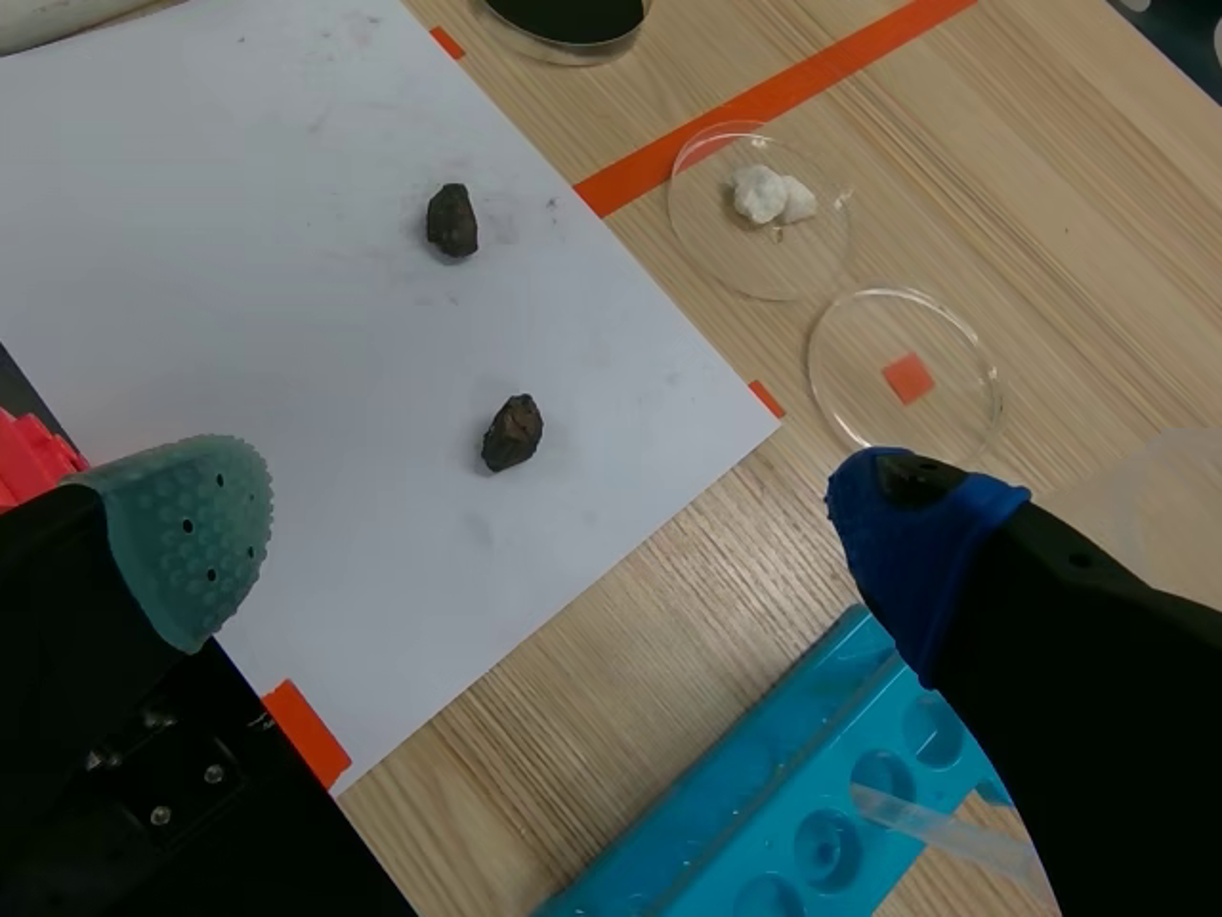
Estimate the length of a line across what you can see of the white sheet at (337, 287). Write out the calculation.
Real span ≈ 19.9 cm
Edge pixels: (153, 445), (519, 132)
Span in pixels = sqrt((519 - 153)^2 + (445 - 132)^2) = 482 px
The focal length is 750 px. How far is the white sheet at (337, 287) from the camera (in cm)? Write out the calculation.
Distance = focal length * real span / span in pixels = 750 * 19.9 / 482 = 31.0 cm
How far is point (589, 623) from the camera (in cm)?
27.2
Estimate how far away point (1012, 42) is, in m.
0.440
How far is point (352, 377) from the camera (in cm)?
28.2
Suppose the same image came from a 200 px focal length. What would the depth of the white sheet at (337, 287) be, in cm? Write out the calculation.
Distance = focal length * real span / span in pixels = 200 * 19.9 / 482 = 8.3 cm
